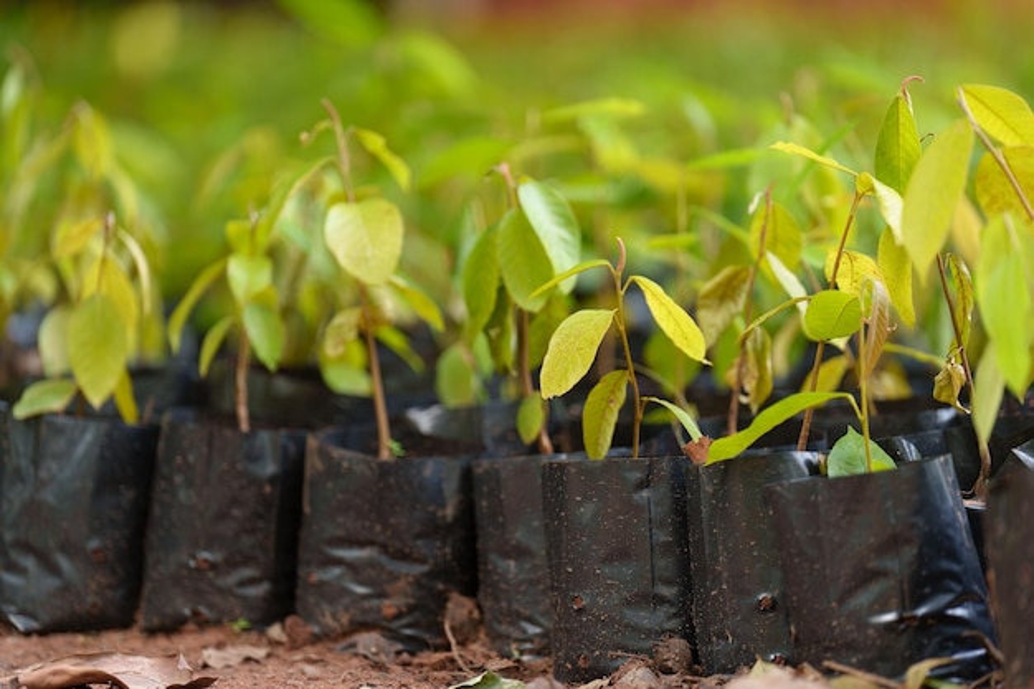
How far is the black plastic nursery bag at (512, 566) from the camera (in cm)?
213.0
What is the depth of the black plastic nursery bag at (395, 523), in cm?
216.6
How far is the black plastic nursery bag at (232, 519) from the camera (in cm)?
222.7
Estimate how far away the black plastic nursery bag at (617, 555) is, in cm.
203.2
